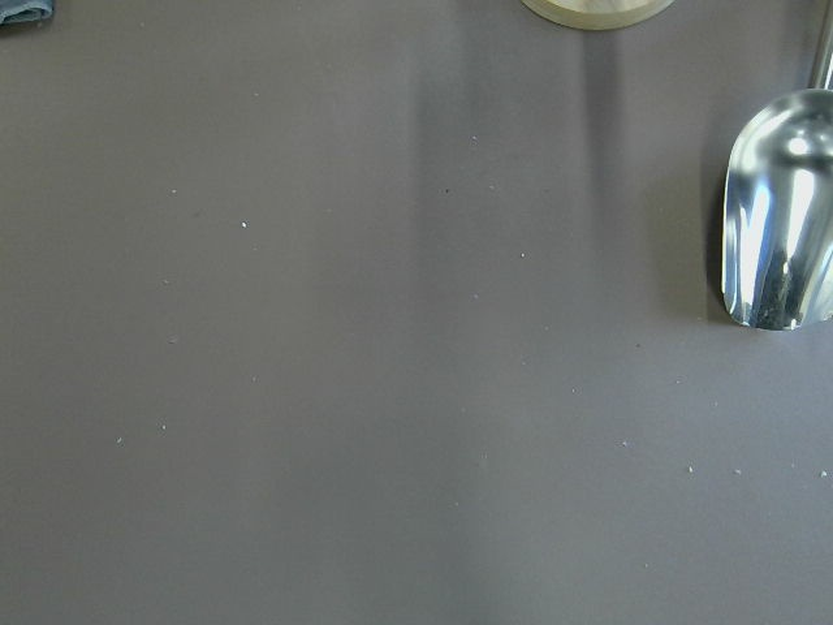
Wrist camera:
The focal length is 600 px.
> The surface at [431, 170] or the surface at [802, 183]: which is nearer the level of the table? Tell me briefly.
The surface at [431, 170] is lower.
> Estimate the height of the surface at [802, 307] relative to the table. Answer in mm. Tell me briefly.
Its height is 16 millimetres.
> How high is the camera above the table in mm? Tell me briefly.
The camera is at 407 millimetres.
